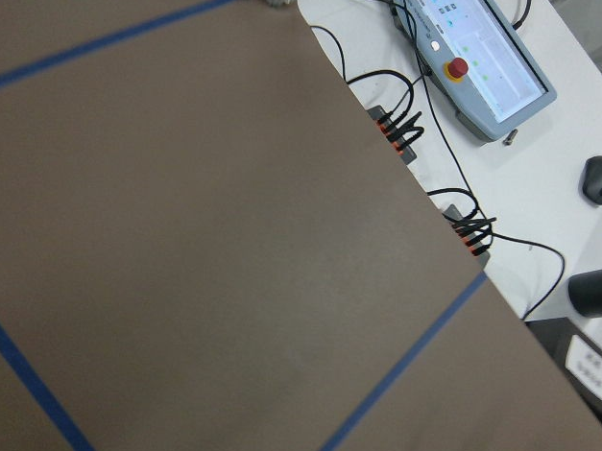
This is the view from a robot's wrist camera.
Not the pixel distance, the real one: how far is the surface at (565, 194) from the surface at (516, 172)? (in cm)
11.5 centimetres
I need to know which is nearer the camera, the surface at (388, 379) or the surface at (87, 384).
the surface at (87, 384)
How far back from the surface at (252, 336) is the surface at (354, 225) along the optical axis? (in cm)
7.2 centimetres
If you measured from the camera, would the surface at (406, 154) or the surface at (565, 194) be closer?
the surface at (406, 154)
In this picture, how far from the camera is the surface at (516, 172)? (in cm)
72.1 centimetres
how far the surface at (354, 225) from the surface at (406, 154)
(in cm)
20.8 centimetres
